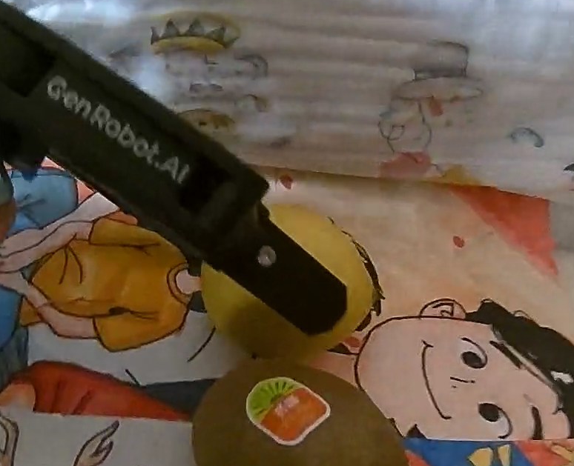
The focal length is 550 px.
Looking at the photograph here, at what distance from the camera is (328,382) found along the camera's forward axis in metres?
0.145

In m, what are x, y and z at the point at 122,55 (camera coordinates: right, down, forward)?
(-0.069, -0.078, 0.223)

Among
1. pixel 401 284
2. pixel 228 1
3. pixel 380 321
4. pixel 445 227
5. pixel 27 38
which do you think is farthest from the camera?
pixel 445 227

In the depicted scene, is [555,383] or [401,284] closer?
[555,383]

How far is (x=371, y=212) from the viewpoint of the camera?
285 millimetres

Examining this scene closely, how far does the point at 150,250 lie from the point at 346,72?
0.116 m

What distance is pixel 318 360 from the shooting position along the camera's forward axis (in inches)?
8.40

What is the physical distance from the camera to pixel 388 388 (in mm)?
207

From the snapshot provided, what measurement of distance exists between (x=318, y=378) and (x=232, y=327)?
0.051 metres

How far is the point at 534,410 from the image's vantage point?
0.208 meters

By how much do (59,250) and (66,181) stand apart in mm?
53

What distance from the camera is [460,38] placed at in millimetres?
214

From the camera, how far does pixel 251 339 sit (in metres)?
0.189

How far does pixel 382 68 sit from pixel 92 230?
14.8cm

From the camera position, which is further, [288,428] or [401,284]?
[401,284]

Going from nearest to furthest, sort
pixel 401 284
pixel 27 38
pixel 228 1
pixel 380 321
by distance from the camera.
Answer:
pixel 27 38 → pixel 228 1 → pixel 380 321 → pixel 401 284

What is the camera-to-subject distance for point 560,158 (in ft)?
0.838

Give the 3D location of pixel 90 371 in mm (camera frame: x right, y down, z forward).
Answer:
(-73, 49, 190)

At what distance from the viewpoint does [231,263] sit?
14.7 centimetres

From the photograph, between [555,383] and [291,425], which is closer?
[291,425]

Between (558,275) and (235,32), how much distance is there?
21.1 centimetres

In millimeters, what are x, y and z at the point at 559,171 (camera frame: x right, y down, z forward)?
(137, -37, 259)

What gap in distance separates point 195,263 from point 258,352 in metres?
0.067
